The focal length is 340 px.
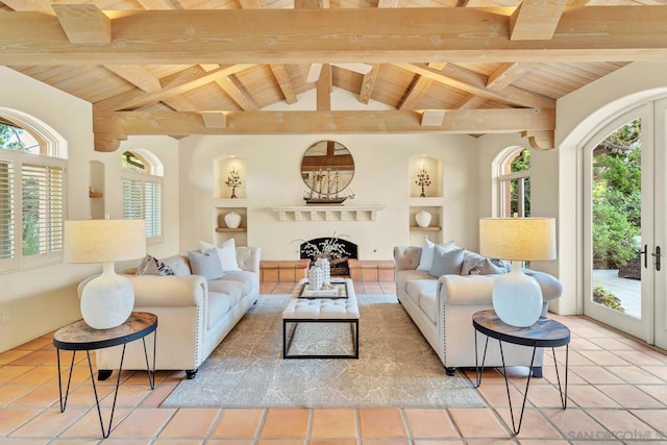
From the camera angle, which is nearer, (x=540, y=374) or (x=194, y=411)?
(x=194, y=411)

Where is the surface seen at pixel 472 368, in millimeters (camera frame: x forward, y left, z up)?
(2732, -1132, -1187)

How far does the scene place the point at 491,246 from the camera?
2.27 metres

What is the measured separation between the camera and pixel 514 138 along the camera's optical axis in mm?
5352

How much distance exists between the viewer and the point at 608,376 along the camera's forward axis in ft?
8.53

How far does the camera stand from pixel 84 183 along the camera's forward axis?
164 inches

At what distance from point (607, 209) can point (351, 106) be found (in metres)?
4.41

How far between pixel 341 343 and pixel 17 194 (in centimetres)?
349

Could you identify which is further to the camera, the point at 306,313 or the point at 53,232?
the point at 53,232

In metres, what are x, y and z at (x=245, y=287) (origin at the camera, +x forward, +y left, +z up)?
(3.99, 1.05, -0.77)

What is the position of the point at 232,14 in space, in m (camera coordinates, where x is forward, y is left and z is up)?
(2.34, 0.70, 1.45)

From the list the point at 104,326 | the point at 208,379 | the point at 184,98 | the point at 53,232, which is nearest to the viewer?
the point at 104,326

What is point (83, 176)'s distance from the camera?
4.14m

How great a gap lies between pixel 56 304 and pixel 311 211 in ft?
13.1

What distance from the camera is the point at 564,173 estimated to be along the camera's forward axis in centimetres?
422

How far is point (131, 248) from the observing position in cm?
226

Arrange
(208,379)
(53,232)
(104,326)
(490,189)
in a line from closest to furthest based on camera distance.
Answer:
(104,326)
(208,379)
(53,232)
(490,189)

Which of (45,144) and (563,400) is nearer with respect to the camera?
(563,400)

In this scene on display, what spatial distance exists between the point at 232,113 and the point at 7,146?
230 centimetres

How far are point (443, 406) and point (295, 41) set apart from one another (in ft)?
8.73

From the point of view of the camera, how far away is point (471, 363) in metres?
2.63

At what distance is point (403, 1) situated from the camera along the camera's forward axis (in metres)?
3.42

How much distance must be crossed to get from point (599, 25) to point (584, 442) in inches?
103
